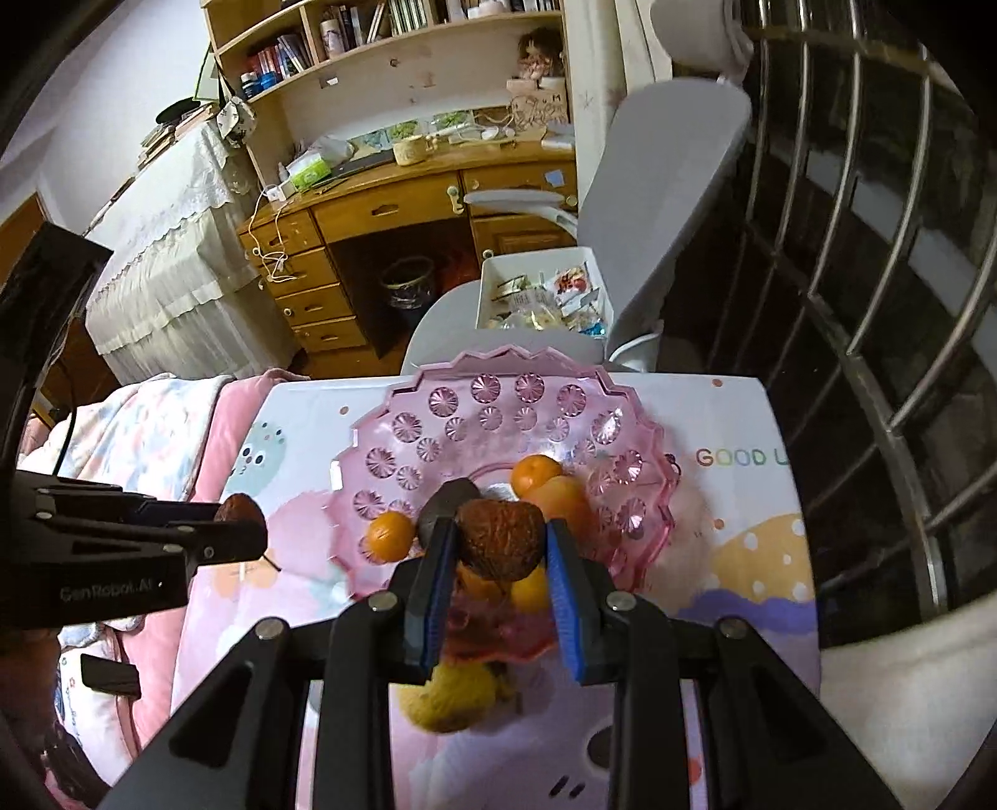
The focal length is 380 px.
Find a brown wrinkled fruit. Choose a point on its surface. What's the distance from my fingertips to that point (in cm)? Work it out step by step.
Where the fingertips would meet: at (503, 535), depth ≈ 12.9 cm
Brown wrinkled fruit: at (503, 535), depth ≈ 11.2 cm
Ahead = object depth - fingertip depth = 11.2 - 12.9 = -1.7 cm
Right of the fingertips ≈ 0.0 cm
Down from the fingertips ≈ -0.5 cm
Straight-line distance = √(ahead² + right² + down²) = √((-1.7)² + 0.0² + (-0.5)²) = 1.8 cm
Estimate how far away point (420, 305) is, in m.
1.444
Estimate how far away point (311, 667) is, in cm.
6.0
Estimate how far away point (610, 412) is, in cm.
31.9
